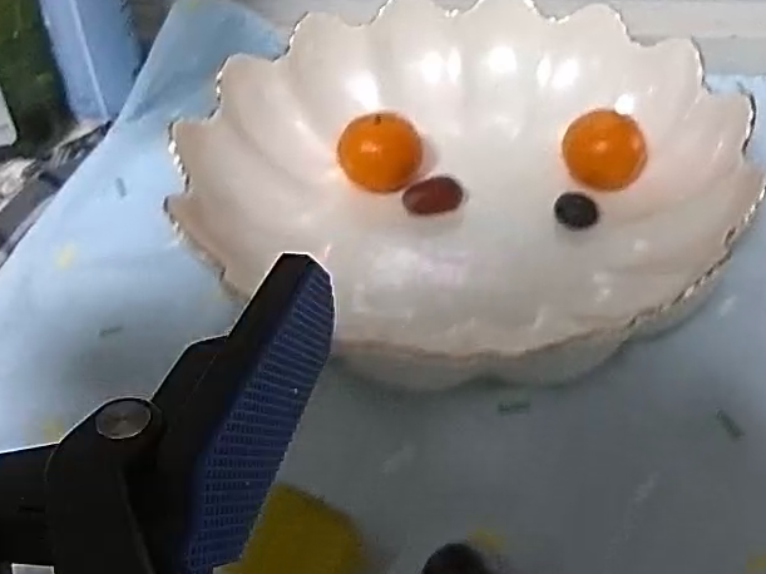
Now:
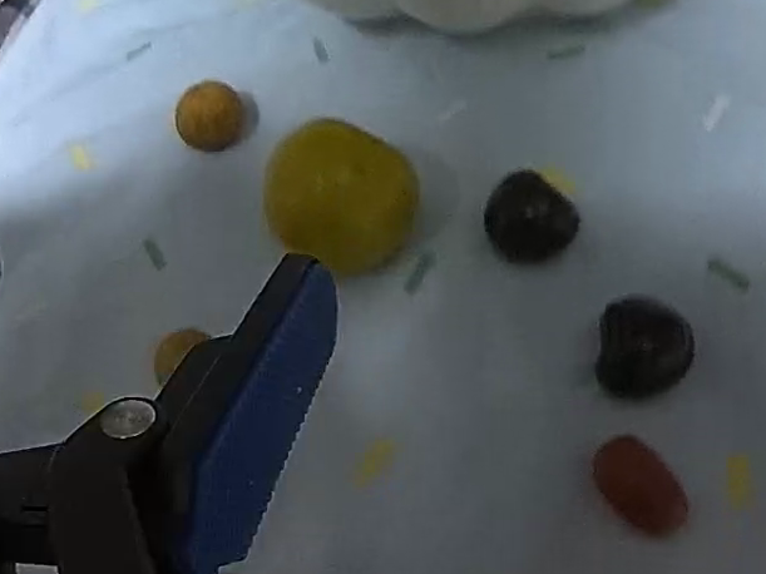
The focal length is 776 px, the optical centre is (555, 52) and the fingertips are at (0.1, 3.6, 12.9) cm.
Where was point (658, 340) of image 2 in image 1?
out of view
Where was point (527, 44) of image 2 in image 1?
[479, 397]
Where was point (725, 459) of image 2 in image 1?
out of view
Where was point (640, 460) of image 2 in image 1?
out of view
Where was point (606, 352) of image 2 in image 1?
out of view
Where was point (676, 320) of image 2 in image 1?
out of view
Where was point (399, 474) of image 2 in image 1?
out of view
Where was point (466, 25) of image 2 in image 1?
[420, 386]
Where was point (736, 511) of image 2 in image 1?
out of view
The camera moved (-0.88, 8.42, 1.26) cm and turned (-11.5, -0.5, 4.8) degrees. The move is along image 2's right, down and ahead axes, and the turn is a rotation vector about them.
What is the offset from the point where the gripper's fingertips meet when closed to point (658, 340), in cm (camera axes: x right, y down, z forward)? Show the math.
In image 1: out of view, so can't triangulate
Estimated depth ≈ 19.1 cm
Right of the camera ≈ 2.7 cm
Down from the camera ≈ 7.5 cm
Offset = (right, down, depth) − fingertips = (2.7, 7.5, 19.1) − (0.1, 3.6, 12.9) = (2.6, 3.9, 6.2) cm
Is that point where the fingertips would close? no
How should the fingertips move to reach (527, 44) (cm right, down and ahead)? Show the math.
In image 1: (479, 397)
Lens distortion: too large to triangulate
Estimated depth ≈ 31.0 cm
Right of the camera = (x − centre x) × depth / focal length = (527 − 555) × 31.0 / 776 = -1.1 cm
Down from the camera = (y − centre y) × depth / focal length = (44 − 52) × 31.0 / 776 = -0.3 cm
Offset = (right, down, depth) − fingertips = (-1.1, -0.3, 31.0) − (0.1, 3.6, 12.9) = (-1.2, -3.9, 18.1) cm
Is that point where the fingertips would close? no
